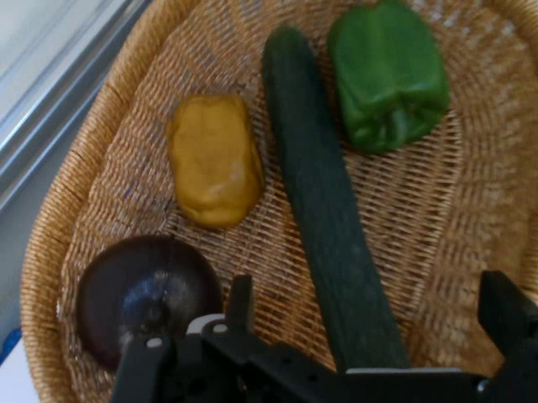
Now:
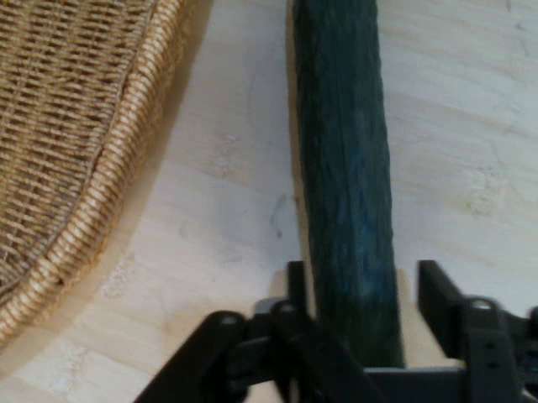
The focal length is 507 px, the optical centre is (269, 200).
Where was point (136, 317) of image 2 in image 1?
out of view
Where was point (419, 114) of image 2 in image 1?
out of view
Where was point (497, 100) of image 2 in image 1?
out of view
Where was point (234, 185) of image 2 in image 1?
out of view
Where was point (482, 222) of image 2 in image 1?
out of view
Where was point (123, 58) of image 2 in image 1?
[441, 226]
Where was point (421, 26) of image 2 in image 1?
out of view
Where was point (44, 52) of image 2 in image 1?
[371, 212]
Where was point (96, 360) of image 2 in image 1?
out of view
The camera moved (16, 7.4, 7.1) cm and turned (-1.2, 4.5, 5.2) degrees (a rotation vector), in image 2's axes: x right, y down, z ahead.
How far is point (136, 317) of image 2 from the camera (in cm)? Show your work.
Match in image 1: out of view, so can't triangulate
Estimated depth ≈ 22.9 cm
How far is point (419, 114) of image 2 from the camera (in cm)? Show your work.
Match in image 1: out of view, so can't triangulate
Estimated depth ≈ 24.6 cm
